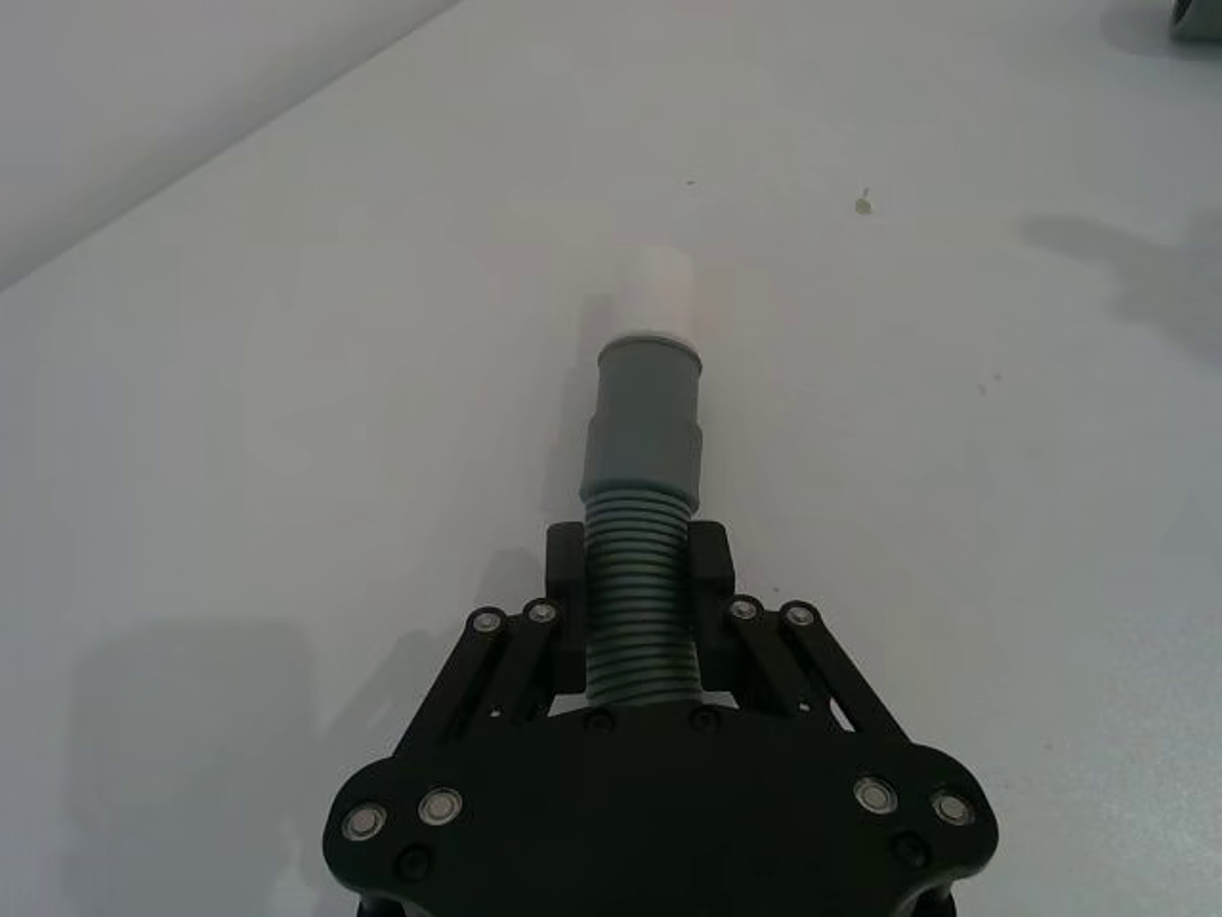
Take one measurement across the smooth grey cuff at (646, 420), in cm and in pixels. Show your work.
True span ≈ 2.4 cm
Endpoints: (592, 416), (697, 425)
Apparent span = sqrt((697 - 592)^2 + (425 - 416)^2) = 105 px
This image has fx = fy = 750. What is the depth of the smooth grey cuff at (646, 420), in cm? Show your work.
Distance = focal length * true span / apparent span = 750 * 2.4 / 105 = 17.1 cm
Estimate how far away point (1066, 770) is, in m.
0.150
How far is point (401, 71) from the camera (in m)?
0.278
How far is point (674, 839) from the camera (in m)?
0.088
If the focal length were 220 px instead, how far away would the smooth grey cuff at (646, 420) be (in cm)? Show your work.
Distance = focal length * true span / apparent span = 220 * 2.4 / 105 = 5.0 cm
